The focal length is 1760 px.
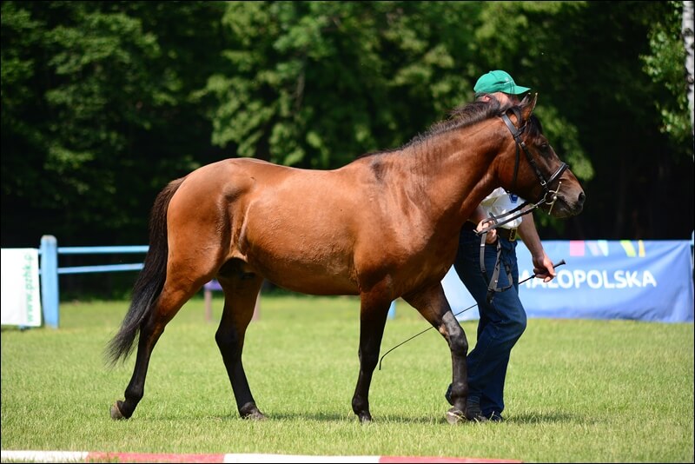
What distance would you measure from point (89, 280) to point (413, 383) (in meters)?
40.0

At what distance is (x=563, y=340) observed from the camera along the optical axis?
86.1 ft

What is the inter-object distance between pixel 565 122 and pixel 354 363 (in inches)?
1209

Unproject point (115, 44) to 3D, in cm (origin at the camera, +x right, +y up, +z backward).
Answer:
(-676, 545, -5109)

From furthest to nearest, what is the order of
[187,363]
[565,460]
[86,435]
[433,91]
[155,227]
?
[433,91] → [187,363] → [155,227] → [86,435] → [565,460]

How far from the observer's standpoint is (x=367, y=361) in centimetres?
1319

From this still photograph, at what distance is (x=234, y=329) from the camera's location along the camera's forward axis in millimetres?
14906

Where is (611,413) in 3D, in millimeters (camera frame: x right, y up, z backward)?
(2109, -1449, -14047)

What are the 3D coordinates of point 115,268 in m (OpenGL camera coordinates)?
(-4.28, -0.68, -32.37)

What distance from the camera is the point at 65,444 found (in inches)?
452

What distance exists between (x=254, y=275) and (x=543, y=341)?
11948mm

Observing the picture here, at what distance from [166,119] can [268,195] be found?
152 feet

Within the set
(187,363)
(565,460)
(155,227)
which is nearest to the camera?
(565,460)

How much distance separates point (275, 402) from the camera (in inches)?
639

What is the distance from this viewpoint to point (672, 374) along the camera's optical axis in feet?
61.0

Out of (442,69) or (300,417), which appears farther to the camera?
(442,69)

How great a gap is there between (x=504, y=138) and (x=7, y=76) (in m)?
36.8

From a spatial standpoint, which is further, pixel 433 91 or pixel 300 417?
pixel 433 91

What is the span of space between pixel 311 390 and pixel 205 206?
4017mm

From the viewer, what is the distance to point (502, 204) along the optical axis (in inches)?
541

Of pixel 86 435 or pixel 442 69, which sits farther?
pixel 442 69

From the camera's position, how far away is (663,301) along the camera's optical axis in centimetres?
3017

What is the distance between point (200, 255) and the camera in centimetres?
1402
